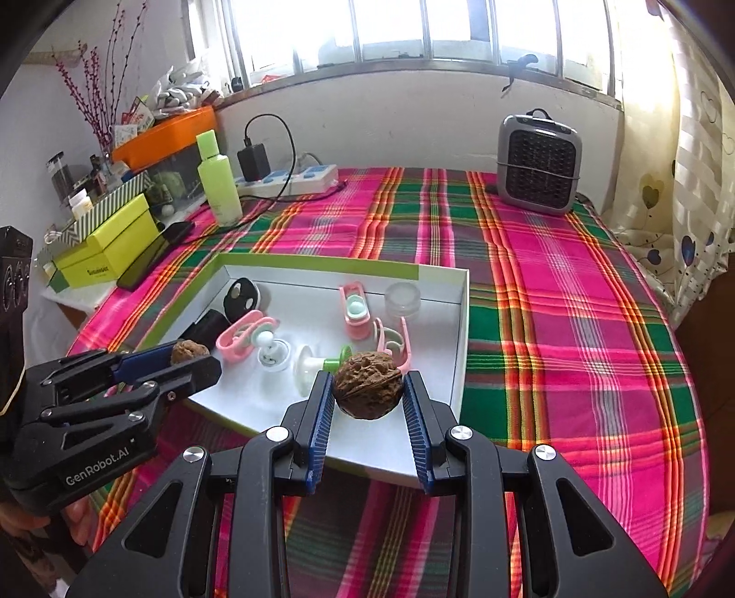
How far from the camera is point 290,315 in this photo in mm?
234

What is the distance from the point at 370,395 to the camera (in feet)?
0.35

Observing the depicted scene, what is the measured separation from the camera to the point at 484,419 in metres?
0.15

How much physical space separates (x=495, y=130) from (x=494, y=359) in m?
0.50

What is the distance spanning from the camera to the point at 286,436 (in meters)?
0.08

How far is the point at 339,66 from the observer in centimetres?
42.0

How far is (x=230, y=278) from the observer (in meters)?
0.28

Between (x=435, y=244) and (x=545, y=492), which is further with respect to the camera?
(x=435, y=244)

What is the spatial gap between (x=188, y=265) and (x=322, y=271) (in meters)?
0.22

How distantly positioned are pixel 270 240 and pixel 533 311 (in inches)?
11.71

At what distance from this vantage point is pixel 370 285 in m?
0.23

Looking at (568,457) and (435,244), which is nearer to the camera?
(568,457)

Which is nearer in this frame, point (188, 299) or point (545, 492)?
point (545, 492)

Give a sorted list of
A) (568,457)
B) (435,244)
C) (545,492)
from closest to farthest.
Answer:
(545,492)
(568,457)
(435,244)

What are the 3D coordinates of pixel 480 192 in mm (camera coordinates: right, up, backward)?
(174, 175, -377)

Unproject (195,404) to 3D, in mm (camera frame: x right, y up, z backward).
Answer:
(-106, -59, -146)

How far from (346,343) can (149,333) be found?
17.0 centimetres

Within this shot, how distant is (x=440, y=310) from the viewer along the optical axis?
21.7 cm

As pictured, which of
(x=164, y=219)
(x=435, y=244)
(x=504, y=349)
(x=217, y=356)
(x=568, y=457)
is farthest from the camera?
(x=164, y=219)

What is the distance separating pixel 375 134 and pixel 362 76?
0.14m

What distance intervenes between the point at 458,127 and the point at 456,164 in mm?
83

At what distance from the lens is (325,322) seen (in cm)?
22.4

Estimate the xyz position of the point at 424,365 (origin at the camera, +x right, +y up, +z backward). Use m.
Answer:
(0.040, -0.038, -0.186)
